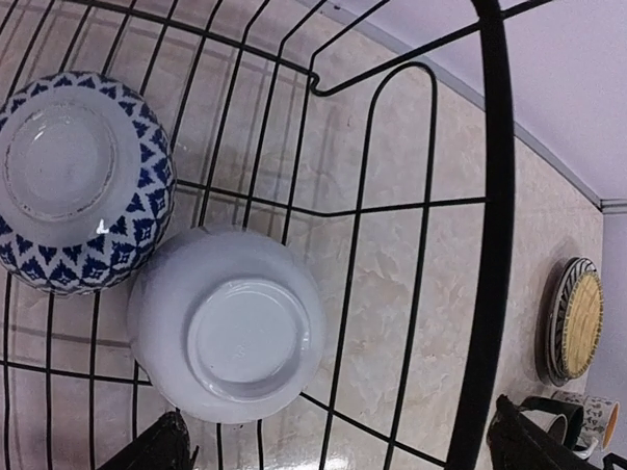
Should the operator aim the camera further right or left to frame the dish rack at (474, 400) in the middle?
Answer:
right
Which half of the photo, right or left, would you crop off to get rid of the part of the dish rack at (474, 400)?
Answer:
right
